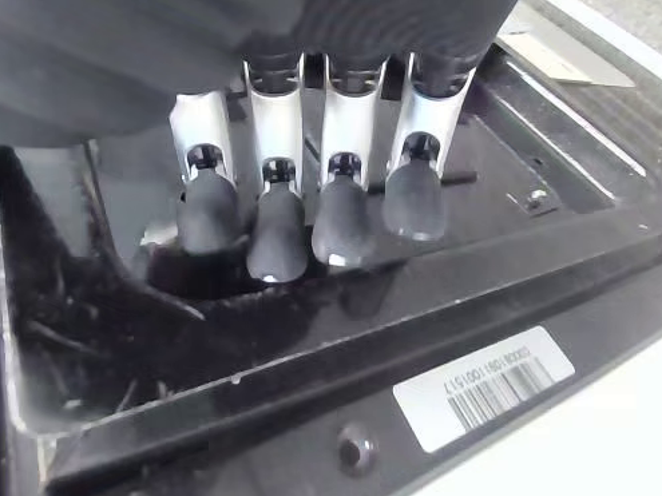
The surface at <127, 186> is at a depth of 10.1cm.
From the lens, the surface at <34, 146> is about 5.9cm away.
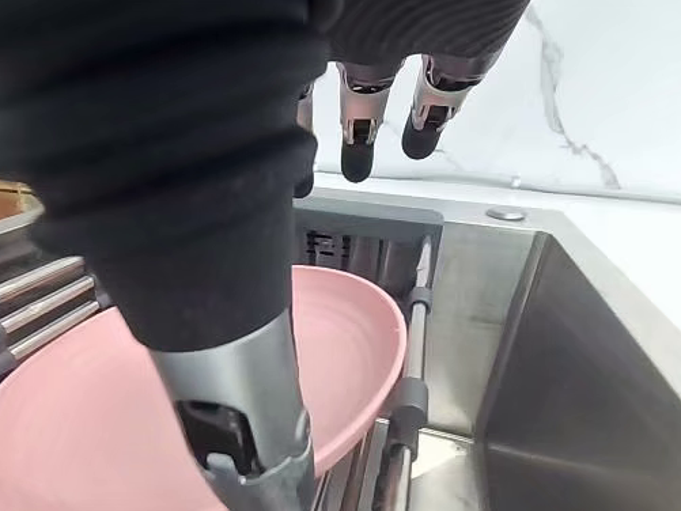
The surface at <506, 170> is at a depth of 45.6cm.
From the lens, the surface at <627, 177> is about 44.1cm away.
